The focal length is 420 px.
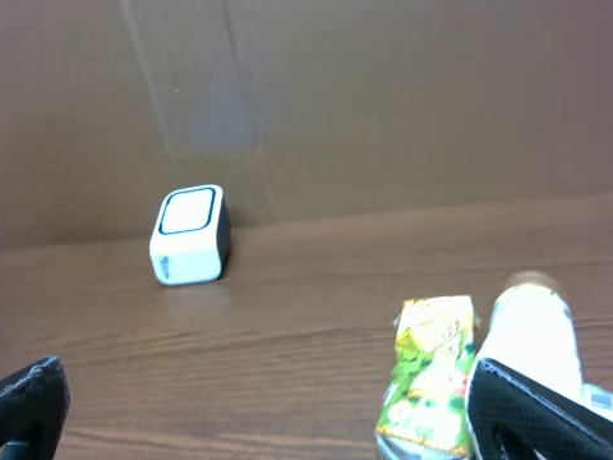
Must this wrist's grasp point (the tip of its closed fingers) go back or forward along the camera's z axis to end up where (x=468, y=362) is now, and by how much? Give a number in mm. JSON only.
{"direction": "forward", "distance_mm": 178}

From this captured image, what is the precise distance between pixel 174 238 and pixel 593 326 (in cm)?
43.3

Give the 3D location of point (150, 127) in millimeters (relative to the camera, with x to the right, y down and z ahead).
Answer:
(-241, -158, 617)

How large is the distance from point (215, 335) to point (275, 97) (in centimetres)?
33.4

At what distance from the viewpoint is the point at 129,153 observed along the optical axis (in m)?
0.64

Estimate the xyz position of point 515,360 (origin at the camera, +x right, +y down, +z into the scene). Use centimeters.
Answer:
(12.2, 7.7, 25.5)

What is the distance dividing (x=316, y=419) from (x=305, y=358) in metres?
0.07

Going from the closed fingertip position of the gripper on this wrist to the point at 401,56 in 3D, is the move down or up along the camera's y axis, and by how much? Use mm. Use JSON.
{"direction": "up", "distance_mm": 252}

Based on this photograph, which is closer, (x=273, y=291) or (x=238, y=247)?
(x=273, y=291)

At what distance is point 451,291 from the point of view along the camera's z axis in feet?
1.40

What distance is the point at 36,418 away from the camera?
78 millimetres

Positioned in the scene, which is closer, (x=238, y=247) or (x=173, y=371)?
(x=173, y=371)

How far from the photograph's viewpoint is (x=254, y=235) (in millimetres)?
619

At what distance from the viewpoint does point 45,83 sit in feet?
1.99

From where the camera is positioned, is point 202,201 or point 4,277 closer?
point 202,201

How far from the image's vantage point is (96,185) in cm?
67.7

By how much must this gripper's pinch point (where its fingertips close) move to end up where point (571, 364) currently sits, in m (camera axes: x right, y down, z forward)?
(0.168, 0.047, 0.169)

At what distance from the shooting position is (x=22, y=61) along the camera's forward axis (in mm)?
596

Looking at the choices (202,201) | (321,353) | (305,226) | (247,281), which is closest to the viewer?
(321,353)

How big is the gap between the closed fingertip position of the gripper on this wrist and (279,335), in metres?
0.32

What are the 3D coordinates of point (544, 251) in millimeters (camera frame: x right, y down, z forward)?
(253, 23, 467)

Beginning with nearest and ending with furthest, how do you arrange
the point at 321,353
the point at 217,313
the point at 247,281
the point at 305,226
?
1. the point at 321,353
2. the point at 217,313
3. the point at 247,281
4. the point at 305,226

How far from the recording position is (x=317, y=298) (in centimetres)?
45.3

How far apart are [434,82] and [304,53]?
0.561 ft

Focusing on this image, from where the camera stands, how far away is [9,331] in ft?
1.60

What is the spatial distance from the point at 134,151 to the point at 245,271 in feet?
0.94

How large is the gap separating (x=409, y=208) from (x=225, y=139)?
28.9cm
